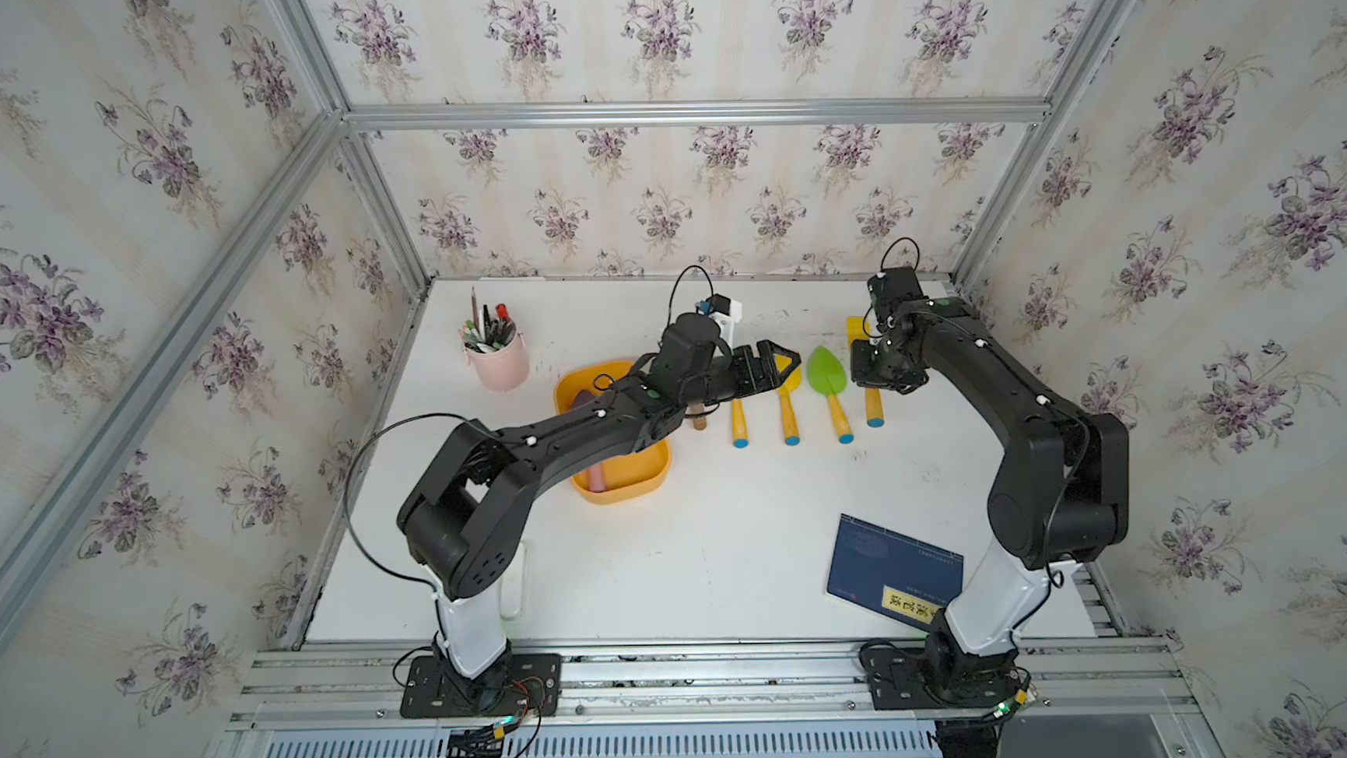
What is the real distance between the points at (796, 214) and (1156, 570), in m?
0.808
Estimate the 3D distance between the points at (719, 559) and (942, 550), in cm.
33.9
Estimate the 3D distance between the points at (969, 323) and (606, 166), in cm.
70.1
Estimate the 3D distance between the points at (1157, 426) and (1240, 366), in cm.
13.3
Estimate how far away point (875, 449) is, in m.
0.973
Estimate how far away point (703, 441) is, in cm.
97.3
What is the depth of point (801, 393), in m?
1.046
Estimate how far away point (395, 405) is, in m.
1.040
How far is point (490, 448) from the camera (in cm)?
51.0
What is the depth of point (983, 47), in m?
0.914
